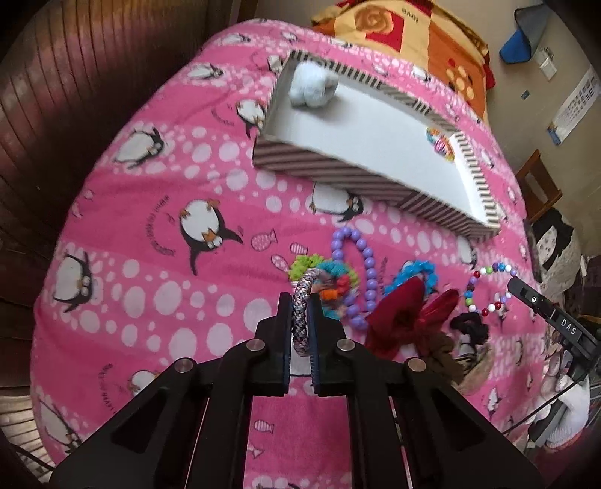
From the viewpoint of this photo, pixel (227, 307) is 5.7 inches away.
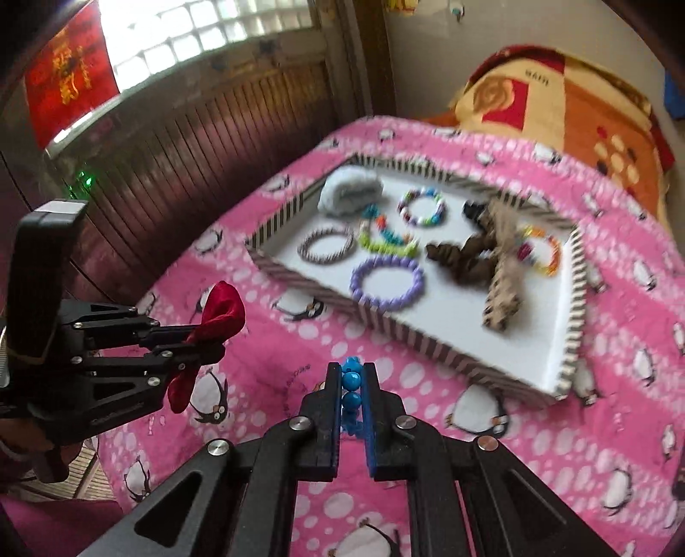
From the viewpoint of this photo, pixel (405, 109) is 25.8 inches away.
